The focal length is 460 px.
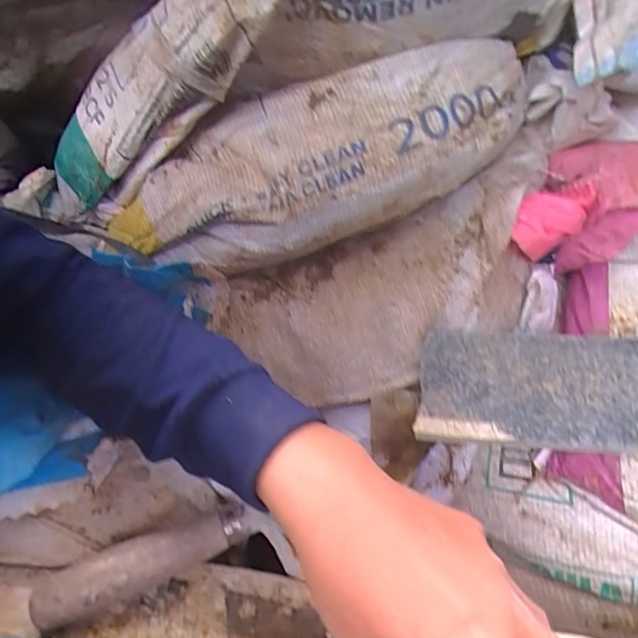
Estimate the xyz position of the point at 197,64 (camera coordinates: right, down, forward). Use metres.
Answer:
(-0.078, -0.162, 0.292)

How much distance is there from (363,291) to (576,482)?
0.197m

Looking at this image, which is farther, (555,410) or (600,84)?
(600,84)

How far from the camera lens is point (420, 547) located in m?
0.190

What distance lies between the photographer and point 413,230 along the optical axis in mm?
354

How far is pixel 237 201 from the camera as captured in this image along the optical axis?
1.025 ft

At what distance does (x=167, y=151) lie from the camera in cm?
34.5

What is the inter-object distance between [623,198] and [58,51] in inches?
20.62

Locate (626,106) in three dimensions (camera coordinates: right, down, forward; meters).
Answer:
(0.229, -0.158, 0.340)

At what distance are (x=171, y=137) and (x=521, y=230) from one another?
0.261 metres

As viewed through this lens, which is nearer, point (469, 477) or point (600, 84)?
point (600, 84)

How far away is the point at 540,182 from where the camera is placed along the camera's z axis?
1.113 ft

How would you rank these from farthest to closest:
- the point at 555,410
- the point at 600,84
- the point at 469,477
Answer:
the point at 469,477, the point at 600,84, the point at 555,410

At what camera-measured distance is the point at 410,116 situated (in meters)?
0.299

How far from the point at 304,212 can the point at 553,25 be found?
0.258 m

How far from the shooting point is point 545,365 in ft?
0.934

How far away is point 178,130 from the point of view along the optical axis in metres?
0.331

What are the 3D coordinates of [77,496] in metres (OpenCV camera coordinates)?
(-0.160, 0.118, 0.303)

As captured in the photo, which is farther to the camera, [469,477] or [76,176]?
[76,176]

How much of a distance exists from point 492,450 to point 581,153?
0.241m

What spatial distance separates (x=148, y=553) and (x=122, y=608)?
0.132ft

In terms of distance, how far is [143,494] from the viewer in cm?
31.3

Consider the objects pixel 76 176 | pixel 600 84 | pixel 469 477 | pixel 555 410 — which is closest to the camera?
pixel 555 410
